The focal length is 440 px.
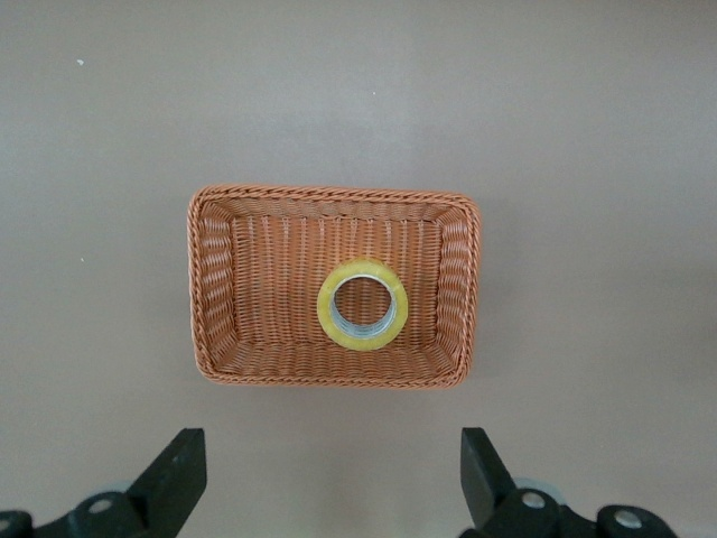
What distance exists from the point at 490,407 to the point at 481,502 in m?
0.531

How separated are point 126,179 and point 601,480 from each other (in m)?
0.793

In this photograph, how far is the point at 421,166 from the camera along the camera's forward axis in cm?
55.9

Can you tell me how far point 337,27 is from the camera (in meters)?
0.527

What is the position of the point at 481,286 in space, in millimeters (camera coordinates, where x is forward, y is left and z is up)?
(589, -162, -17)

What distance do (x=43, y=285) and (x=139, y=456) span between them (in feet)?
0.894

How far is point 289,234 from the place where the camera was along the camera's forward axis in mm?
562

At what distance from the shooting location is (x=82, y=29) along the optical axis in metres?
0.520

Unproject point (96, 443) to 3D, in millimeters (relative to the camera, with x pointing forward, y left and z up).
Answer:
(613, 378, -242)

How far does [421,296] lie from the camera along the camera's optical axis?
58.3 cm

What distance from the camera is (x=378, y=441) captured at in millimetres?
623

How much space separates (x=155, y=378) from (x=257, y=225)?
25.9cm

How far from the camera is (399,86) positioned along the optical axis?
541 mm

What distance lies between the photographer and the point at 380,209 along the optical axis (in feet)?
1.776

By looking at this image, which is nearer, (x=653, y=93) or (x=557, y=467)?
(x=653, y=93)

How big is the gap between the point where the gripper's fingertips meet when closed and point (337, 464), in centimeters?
51.1

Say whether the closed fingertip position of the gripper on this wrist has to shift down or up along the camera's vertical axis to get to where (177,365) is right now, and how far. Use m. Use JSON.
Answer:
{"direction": "down", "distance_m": 0.065}

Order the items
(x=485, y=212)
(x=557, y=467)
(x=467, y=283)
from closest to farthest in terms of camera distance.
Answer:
(x=467, y=283) → (x=485, y=212) → (x=557, y=467)

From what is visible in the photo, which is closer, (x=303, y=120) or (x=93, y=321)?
(x=303, y=120)

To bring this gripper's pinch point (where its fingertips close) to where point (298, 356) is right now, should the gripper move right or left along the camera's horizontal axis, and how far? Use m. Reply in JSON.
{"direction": "left", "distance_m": 0.073}

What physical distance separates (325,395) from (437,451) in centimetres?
18.4

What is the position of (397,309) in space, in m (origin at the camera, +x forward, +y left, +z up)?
(0.531, -0.043, -0.044)

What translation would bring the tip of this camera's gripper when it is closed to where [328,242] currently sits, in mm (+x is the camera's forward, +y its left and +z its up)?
(402, 33, 103)

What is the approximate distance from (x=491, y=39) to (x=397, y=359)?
16.53 inches

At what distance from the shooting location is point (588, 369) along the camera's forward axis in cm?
61.3

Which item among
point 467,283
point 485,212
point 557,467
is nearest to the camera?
point 467,283

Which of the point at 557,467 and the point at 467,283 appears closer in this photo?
the point at 467,283
